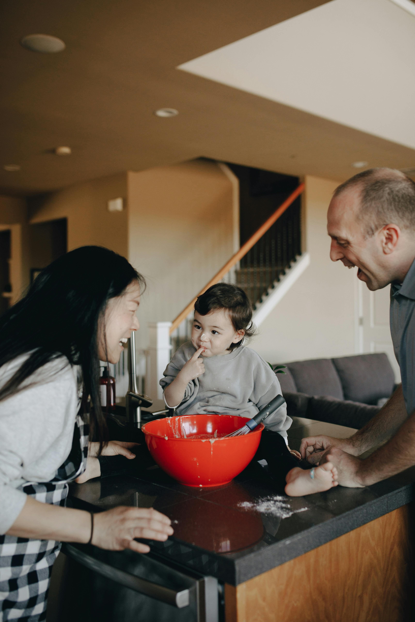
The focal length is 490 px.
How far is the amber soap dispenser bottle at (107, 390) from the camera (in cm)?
179.5
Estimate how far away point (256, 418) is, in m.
1.183
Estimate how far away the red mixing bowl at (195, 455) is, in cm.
110.0
